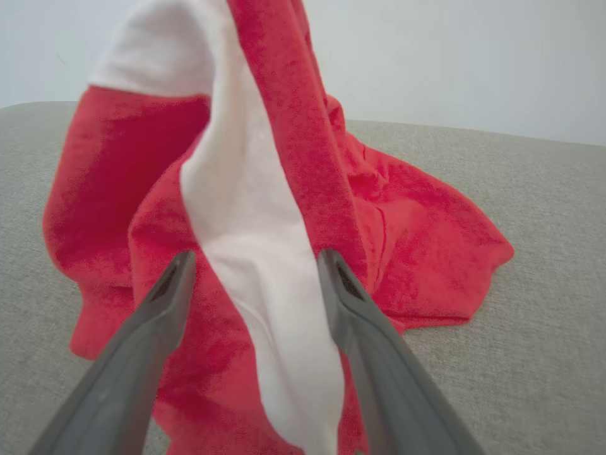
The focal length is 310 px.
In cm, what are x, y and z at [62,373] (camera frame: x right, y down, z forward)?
(-11.8, 7.1, 13.3)

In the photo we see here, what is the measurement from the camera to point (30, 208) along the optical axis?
0.216m

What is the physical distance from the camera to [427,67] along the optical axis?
18.55 inches

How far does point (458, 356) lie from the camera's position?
0.478 ft

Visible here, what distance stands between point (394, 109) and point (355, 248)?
466 mm

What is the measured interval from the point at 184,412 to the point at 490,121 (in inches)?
21.40

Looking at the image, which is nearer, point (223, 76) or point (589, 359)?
point (223, 76)

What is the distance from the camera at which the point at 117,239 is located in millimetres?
114

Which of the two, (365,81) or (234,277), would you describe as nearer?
(234,277)

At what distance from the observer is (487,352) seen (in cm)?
14.7

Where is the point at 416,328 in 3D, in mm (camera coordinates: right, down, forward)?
(55, 49, 155)

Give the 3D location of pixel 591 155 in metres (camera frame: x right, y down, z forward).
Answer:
(0.260, -0.065, 0.304)

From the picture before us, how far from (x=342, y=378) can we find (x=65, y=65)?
818 mm

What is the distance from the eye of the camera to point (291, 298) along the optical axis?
0.098 metres

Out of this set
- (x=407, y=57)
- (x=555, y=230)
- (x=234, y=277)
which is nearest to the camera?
(x=234, y=277)

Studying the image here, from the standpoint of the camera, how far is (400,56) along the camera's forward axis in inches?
18.56

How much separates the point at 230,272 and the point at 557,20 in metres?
0.522

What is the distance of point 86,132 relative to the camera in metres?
0.091

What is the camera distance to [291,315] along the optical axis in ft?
0.315

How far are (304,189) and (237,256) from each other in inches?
1.25

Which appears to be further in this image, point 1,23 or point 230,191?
point 1,23

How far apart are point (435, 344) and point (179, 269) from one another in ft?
0.403

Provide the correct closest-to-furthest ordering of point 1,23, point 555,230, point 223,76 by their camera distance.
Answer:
point 223,76 → point 555,230 → point 1,23
